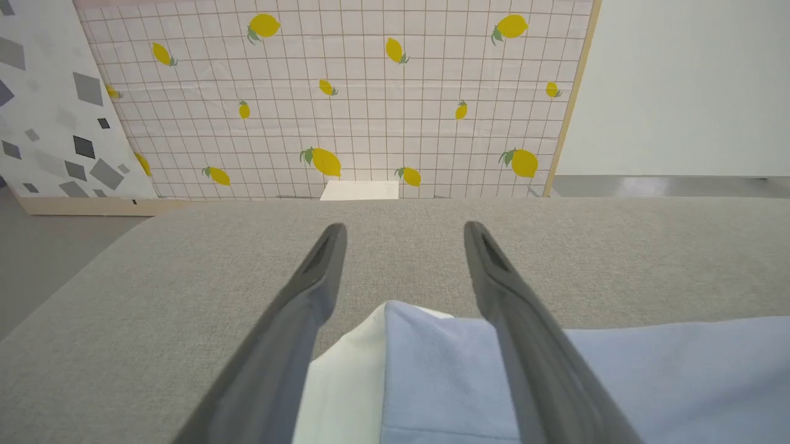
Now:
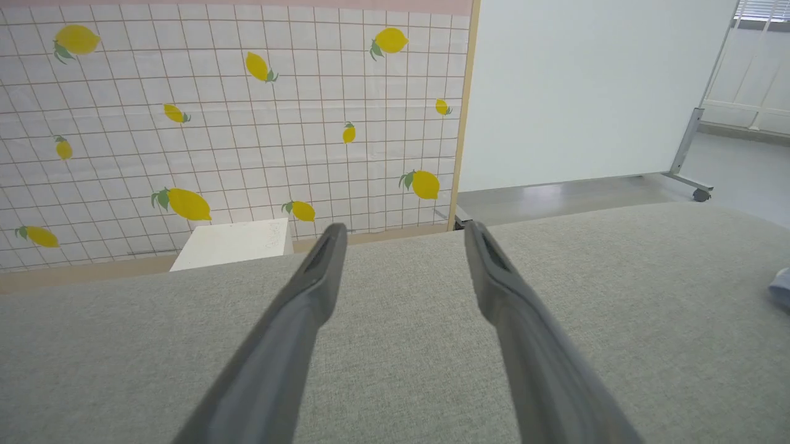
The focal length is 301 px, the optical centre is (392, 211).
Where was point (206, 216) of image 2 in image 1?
[337, 173]
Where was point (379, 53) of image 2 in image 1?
[499, 38]
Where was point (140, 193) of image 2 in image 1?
[292, 150]
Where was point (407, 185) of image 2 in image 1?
[506, 162]
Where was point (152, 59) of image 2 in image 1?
[316, 43]
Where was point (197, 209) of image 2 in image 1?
[331, 166]
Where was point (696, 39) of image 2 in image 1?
out of view
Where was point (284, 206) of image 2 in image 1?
[397, 171]
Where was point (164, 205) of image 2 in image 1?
[308, 160]
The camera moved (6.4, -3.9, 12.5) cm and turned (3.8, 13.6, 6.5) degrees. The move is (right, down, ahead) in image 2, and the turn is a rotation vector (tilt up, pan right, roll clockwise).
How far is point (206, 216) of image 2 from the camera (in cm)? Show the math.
In image 1: (337, 173)
Lens distortion: small
With the camera's turn undone = (337, 173) rotated by (-3.8, -13.6, -6.5) degrees = (256, 202)
Shift in x = 256 - 206 = 50 px
Pixels from centre = 256 - 392 = -136 px
Depth = (focal length * move right - pixels from centre * move ahead) / shift = (301 * 6.4 - (-136) * 12.5) / 50 = (1926.4 - (-1700)) / 50 = 3626.4 / 50 = 72.5 cm
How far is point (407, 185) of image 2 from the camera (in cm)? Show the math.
In image 1: (506, 162)
Lens distortion: small
With the camera's turn undone = (506, 162) rotated by (-3.8, -13.6, -6.5) degrees = (425, 177)
Shift in x = 425 - 407 = 18 px
Pixels from centre = 425 - 392 = 33 px
Depth = (focal length * move right - pixels from centre * move ahead) / shift = (301 * 6.4 - 33 * 12.5) / 18 = (1926.4 - 412.5) / 18 = 1513.9 / 18 = 84.1 cm
